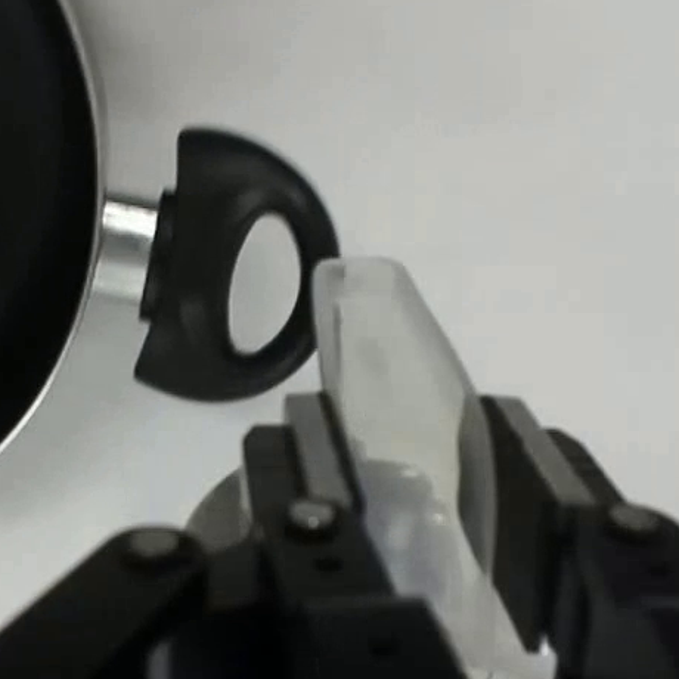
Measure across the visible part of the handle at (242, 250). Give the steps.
True size ≈ 8.3 cm
Edges: (205, 401), (268, 150)
Size in pixels = sqrt((268 - 205)^2 + (401 - 150)^2) = 259 px
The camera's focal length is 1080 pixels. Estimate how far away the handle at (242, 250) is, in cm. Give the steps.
Depth = focal length * true size / size in pixels = 1080 * 8.3 / 259 = 34.6 cm
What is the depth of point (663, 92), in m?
0.422
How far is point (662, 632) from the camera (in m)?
0.101
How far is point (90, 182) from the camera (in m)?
0.379
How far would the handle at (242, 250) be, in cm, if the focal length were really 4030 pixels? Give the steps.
Depth = focal length * true size / size in pixels = 4030 * 8.3 / 259 = 129.1 cm
